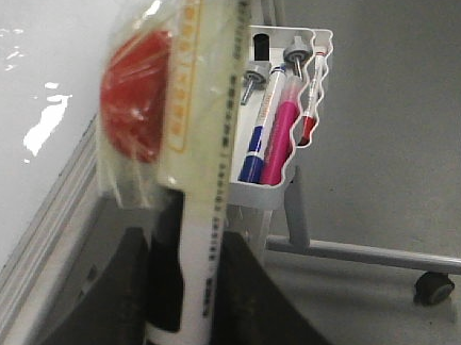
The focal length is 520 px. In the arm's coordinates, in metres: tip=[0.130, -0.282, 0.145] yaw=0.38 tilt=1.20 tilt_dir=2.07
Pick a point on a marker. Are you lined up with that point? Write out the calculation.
Marker: at (250, 174)
Spot straight below the gripper: (181, 269)
Error right in the picture ≈ 0.001 m
Error up in the picture ≈ 0.203 m
Picture right, in the arm's axes = (cos(yaw), sin(yaw)) = (cos(0.38), sin(0.38)) = (0.929, 0.371)
Picture up, in the arm's axes = (-sin(yaw), cos(yaw)) = (-0.371, 0.929)
Move = error right × picture right + error up × picture up = 0.001 × (0.929, 0.371) + 0.203 × (-0.371, 0.929) = (-0.074, 0.189) m
Goal = tip + move = (0.130, -0.282) + (-0.074, 0.189) = (0.056, -0.093) m
Distance to move = √((-0.074)² + 0.189²) = 0.203 m
Lined up (within 0.02 m)? 0.203 ≥ 0.02, so no
